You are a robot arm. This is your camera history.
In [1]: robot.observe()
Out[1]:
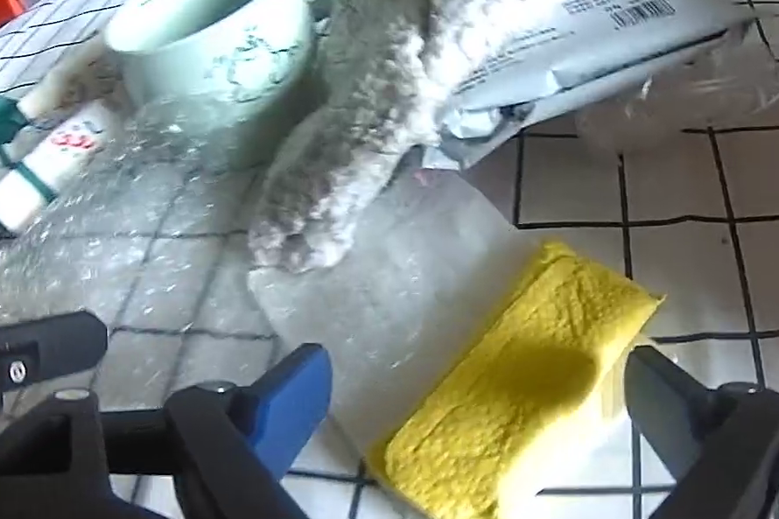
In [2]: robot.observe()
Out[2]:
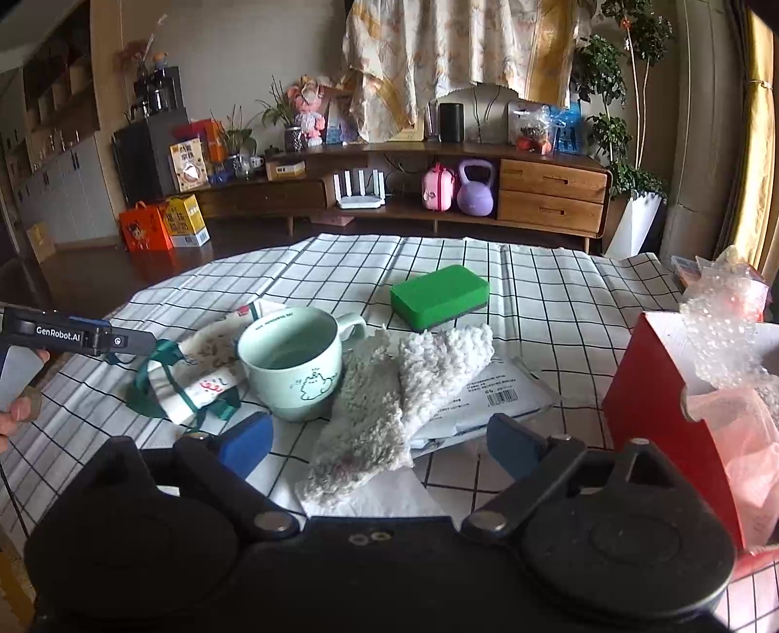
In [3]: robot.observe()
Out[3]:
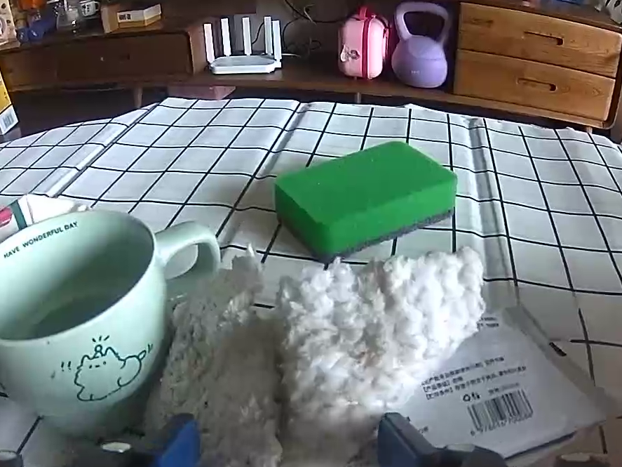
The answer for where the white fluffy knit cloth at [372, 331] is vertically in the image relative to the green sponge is down.
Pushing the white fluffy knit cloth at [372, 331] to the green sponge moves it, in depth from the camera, farther
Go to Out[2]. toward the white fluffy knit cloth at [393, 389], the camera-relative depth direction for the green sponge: closer
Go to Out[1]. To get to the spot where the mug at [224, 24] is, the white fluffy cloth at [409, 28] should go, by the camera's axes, 6.6 cm left, 0.6 cm up and 0.5 cm forward.
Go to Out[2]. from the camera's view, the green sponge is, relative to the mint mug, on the right.
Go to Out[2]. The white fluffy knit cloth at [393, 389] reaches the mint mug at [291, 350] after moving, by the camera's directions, 9.2 cm left, 2.3 cm up and 8.2 cm forward.
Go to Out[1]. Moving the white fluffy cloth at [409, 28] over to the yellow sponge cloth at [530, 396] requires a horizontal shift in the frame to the right.
